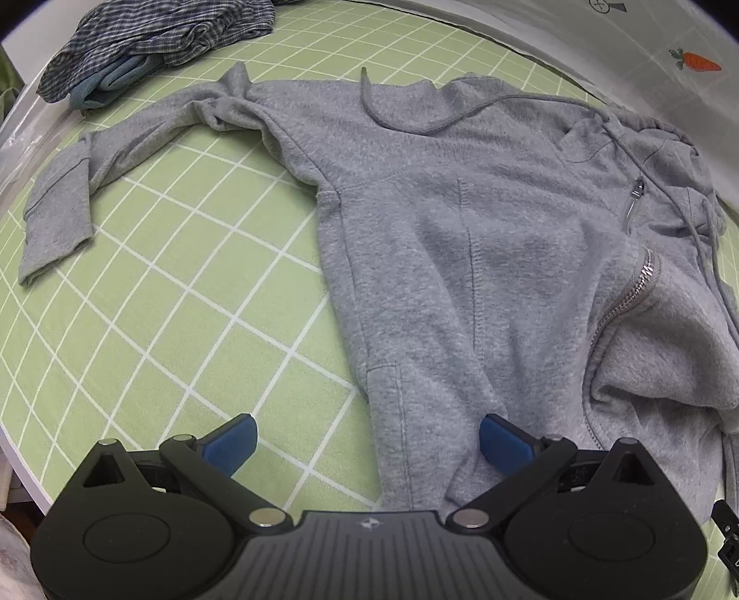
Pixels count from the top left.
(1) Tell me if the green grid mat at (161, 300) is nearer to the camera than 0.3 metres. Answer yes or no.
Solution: yes
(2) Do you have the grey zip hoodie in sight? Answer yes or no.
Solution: yes
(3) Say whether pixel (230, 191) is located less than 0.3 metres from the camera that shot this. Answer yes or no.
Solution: yes
